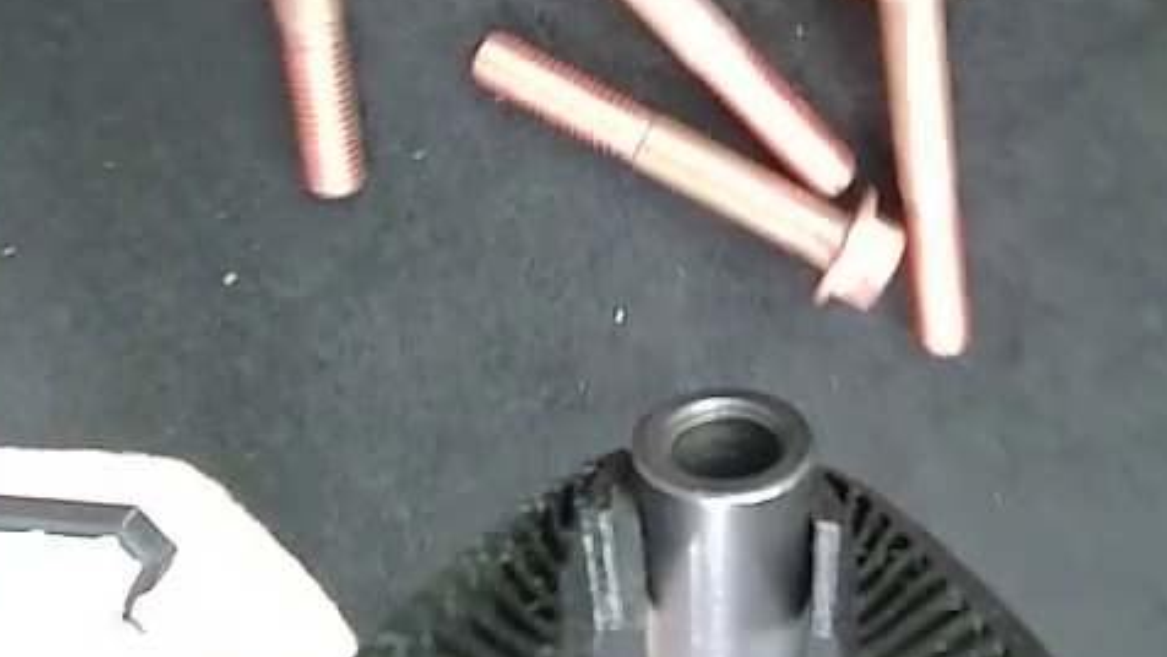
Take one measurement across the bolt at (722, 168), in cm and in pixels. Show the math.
Physical span ≈ 7.5 cm
Opposite edges: (523, 41), (891, 276)
Span in pixels = √((891 − 523)² + (276 − 41)²) = 437 px
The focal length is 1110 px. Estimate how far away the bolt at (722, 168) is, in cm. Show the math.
Distance from the camera = focal length × physical span ÷ span in pixels = 1110 × 7.5 ÷ 437 = 19.1 cm
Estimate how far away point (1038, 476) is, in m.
0.224
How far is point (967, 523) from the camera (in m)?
0.230
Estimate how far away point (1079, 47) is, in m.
0.185
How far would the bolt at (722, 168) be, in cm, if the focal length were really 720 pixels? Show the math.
Distance from the camera = focal length × physical span ÷ span in pixels = 720 × 7.5 ÷ 437 = 12.4 cm
